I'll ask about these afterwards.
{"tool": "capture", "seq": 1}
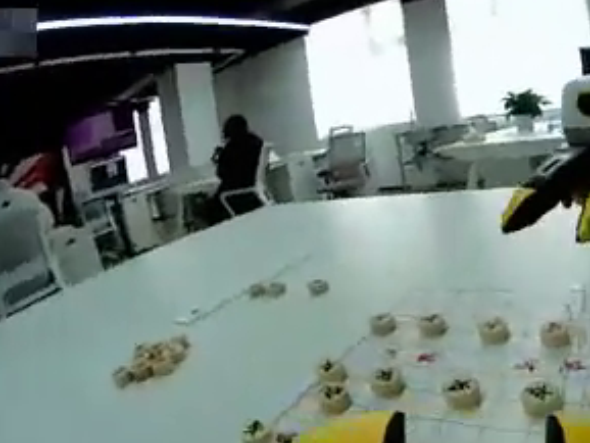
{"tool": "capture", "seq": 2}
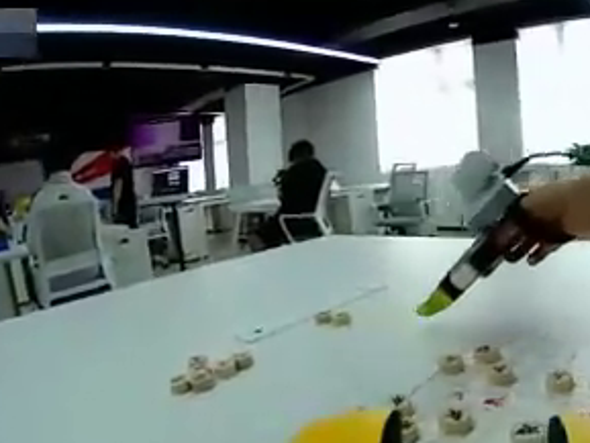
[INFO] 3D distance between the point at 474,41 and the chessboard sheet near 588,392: 18.5 feet
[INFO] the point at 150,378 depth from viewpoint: 1.7 feet
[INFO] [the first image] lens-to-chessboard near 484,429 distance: 0.8 feet
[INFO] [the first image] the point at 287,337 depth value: 1.5 feet
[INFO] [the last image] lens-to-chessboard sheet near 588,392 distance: 1.0 feet
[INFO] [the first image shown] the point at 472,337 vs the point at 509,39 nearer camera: The point at 472,337
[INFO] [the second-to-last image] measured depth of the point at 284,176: 14.7 feet
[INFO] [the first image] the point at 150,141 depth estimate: 22.7 feet
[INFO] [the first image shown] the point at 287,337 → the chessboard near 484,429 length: 0.9 feet
